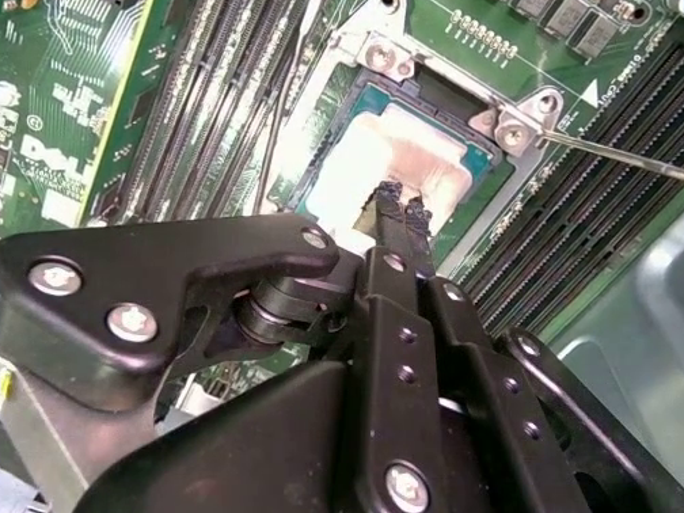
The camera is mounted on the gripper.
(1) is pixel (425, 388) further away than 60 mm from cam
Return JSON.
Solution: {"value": true}
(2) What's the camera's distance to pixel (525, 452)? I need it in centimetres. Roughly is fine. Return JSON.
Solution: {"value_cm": 8}
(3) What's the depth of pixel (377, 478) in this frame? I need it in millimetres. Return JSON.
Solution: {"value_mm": 61}
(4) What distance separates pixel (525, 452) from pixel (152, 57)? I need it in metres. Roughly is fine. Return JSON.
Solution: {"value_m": 0.13}
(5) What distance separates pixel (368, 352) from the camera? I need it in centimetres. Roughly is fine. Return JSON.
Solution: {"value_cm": 8}
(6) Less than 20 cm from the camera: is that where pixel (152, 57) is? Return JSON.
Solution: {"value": true}
